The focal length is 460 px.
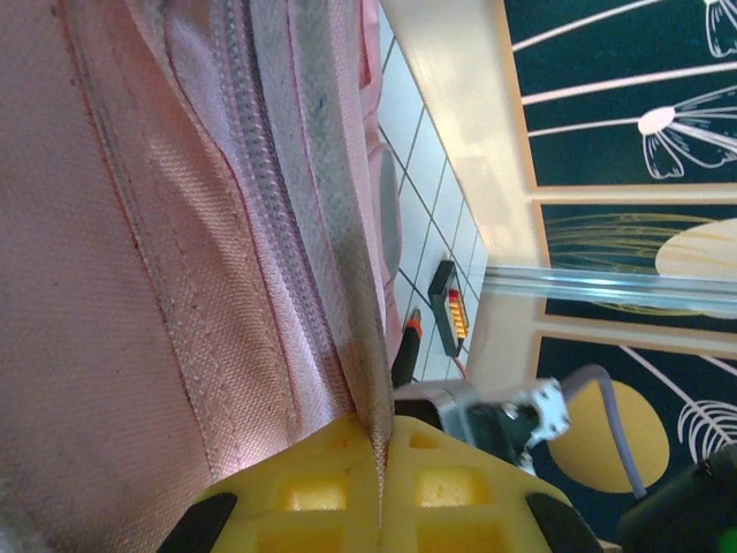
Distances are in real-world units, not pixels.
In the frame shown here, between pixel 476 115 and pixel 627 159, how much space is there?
193mm

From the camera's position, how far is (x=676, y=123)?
487 mm

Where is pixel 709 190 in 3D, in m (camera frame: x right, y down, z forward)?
(0.427, -0.110, 0.561)

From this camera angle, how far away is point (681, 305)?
76.5 cm

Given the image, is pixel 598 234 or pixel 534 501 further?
pixel 598 234

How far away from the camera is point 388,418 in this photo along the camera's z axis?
83 millimetres

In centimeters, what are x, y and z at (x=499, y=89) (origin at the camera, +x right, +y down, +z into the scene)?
(15.0, -21.4, 51.0)

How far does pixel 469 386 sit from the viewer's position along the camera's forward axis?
0.590 ft

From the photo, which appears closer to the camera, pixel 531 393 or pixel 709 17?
pixel 531 393

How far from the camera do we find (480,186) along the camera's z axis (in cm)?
68.2

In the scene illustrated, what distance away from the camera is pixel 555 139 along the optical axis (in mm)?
557

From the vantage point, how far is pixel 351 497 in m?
0.065

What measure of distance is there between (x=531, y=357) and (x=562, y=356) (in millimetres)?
53

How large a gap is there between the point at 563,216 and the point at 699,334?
0.316 meters

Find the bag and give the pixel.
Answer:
[174, 265]

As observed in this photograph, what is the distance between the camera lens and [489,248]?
0.847m

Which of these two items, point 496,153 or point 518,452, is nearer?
point 518,452

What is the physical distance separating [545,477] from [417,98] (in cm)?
61.9
